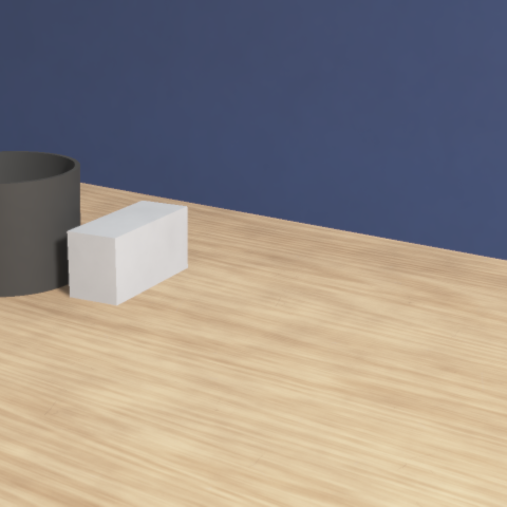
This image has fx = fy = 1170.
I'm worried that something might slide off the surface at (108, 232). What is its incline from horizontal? 2°
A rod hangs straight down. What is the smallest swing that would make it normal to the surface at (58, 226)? 88°
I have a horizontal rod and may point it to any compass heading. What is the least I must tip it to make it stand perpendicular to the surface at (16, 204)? 2°
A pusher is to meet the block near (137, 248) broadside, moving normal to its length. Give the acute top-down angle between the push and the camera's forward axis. 64°
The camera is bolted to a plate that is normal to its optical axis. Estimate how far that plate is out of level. 73°
